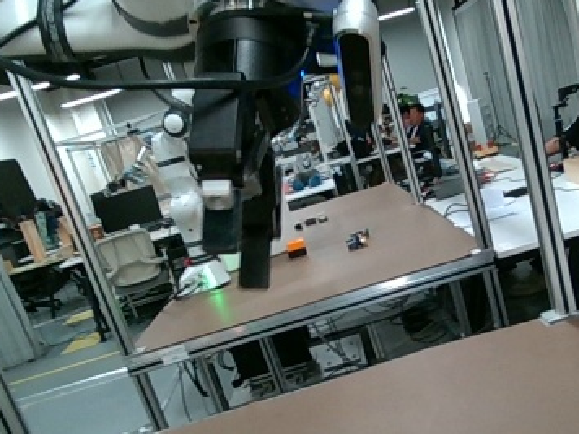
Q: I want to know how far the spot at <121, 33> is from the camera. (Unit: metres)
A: Approximately 0.475 m.
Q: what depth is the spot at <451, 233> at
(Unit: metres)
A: Approximately 2.302 m.
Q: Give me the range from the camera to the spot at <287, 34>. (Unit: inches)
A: Approximately 14.8 in.
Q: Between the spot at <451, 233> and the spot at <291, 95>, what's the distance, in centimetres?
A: Approximately 200.8 cm.
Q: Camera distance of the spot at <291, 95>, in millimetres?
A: Approximately 391 mm.
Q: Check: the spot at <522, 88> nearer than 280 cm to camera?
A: Yes.
